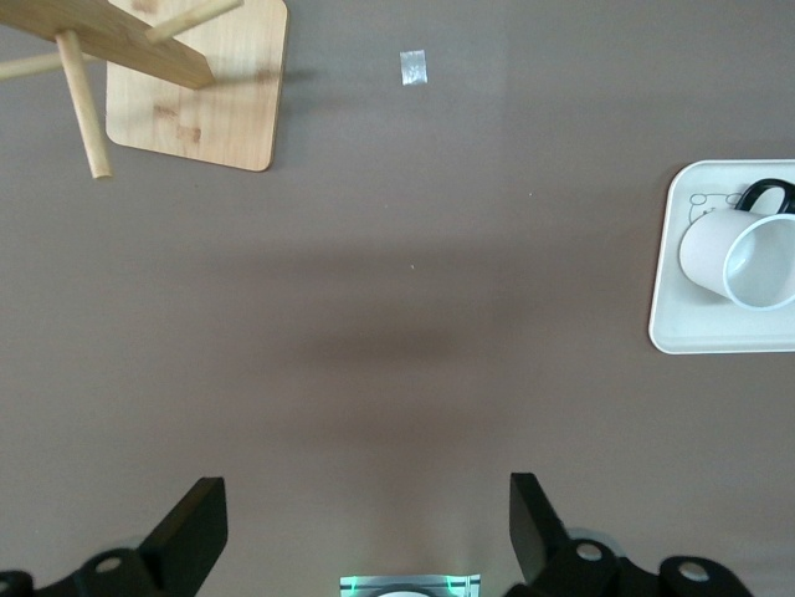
Query: What's the distance from the claw tips to the small pale scrap, in centimeters? Round it.
Result: ~42 cm.
